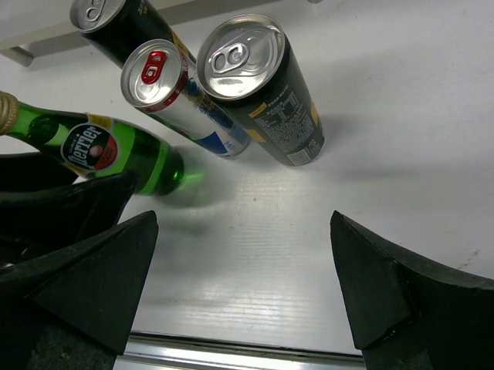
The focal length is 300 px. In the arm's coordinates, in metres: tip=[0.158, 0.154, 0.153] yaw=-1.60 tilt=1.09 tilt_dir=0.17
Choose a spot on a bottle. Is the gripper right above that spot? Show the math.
Bottle: at (95, 146)
Where the gripper would land: (306, 229)
Error right in the image ≈ -0.138 m
Error up in the image ≈ 0.063 m
Image right, in the arm's axes = (cos(yaw), sin(yaw)) = (cos(-1.60), sin(-1.60)) = (-0.029, -1.000)
Image up, in the arm's axes = (-sin(yaw), cos(yaw)) = (1.000, -0.029)
Move = error right * image right + error up * image up = -0.138 * (-0.029, -1.000) + 0.063 * (1.000, -0.029) = (0.067, 0.136) m
Target = tip + move = (0.158, 0.154) + (0.067, 0.136) = (0.225, 0.290) m
Distance to move = sqrt(0.067^2 + 0.136^2) = 0.152 m
Lined up (within 0.02 m)? 0.152 >= 0.02, so no
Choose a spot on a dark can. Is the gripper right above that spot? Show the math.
Dark can: at (249, 72)
Where the gripper would land: (306, 229)
Error right in the image ≈ 0.002 m
Error up in the image ≈ 0.082 m
Image right, in the arm's axes = (cos(yaw), sin(yaw)) = (cos(-1.60), sin(-1.60)) = (-0.029, -1.000)
Image up, in the arm's axes = (-sin(yaw), cos(yaw)) = (1.000, -0.029)
Move = error right * image right + error up * image up = 0.002 * (-0.029, -1.000) + 0.082 * (1.000, -0.029) = (0.082, -0.004) m
Target = tip + move = (0.158, 0.154) + (0.082, -0.004) = (0.240, 0.150) m
Distance to move = sqrt(0.082^2 + (-0.004)^2) = 0.082 m
Lined up (within 0.02 m)? 0.082 >= 0.02, so no
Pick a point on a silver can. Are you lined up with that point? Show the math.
Silver can: at (158, 81)
Where the gripper would land: (306, 229)
Error right in the image ≈ -0.070 m
Error up in the image ≈ 0.097 m
Image right, in the arm's axes = (cos(yaw), sin(yaw)) = (cos(-1.60), sin(-1.60)) = (-0.029, -1.000)
Image up, in the arm's axes = (-sin(yaw), cos(yaw)) = (1.000, -0.029)
Move = error right * image right + error up * image up = -0.070 * (-0.029, -1.000) + 0.097 * (1.000, -0.029) = (0.099, 0.067) m
Target = tip + move = (0.158, 0.154) + (0.099, 0.067) = (0.257, 0.221) m
Distance to move = sqrt(0.099^2 + 0.067^2) = 0.120 m
Lined up (within 0.02 m)? 0.120 >= 0.02, so no
